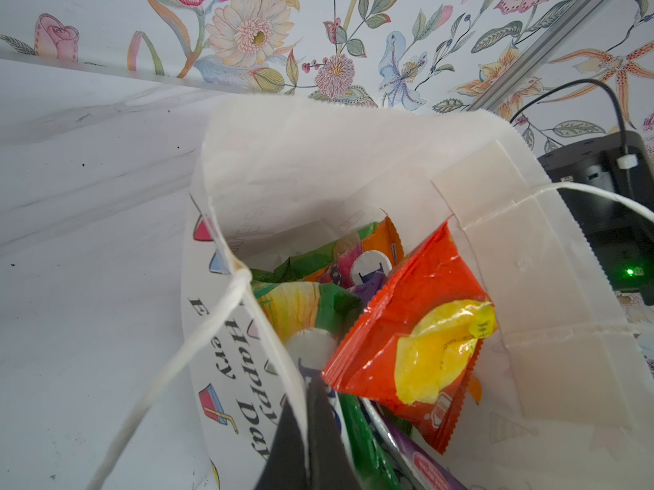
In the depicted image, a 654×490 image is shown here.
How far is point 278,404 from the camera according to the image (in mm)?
116

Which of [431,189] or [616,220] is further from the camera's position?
[616,220]

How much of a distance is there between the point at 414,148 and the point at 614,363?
0.15m

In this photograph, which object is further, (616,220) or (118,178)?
(118,178)

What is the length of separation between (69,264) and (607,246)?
1.631 ft

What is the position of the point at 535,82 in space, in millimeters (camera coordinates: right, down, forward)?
(510, -376, 703)

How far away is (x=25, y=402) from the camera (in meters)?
0.21

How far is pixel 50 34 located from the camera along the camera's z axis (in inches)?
13.36

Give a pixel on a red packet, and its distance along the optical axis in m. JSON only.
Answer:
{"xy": [408, 323], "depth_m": 0.125}

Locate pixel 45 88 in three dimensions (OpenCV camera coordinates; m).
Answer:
(-0.361, -0.188, 0.320)

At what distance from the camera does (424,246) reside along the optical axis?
133 mm

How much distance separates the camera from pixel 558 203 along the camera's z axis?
173 millimetres

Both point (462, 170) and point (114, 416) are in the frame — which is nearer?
point (462, 170)

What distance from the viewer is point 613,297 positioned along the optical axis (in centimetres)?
16.1

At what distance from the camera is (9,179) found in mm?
265

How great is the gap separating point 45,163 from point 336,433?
41.0cm

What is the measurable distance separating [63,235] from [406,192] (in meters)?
0.34

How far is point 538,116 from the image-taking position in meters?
0.70
